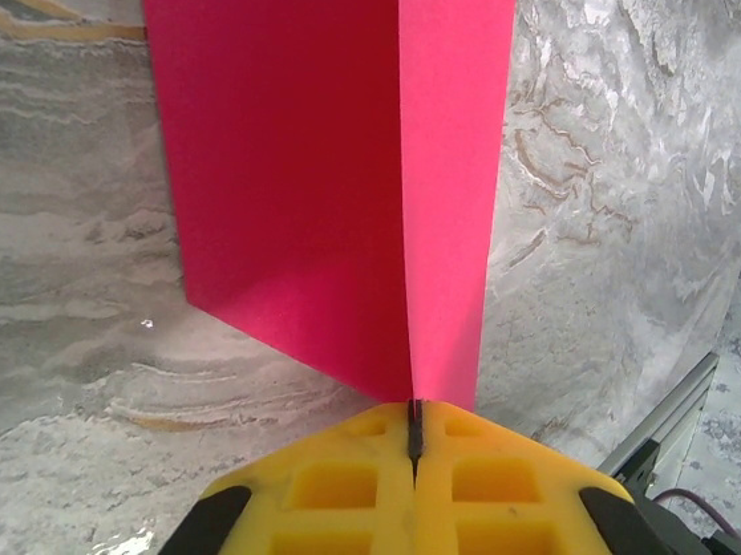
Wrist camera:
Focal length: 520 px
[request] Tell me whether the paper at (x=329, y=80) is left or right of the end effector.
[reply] left
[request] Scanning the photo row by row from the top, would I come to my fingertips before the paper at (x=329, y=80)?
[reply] no
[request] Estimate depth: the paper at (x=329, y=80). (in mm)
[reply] 70 mm
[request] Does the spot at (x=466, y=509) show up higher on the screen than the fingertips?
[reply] no
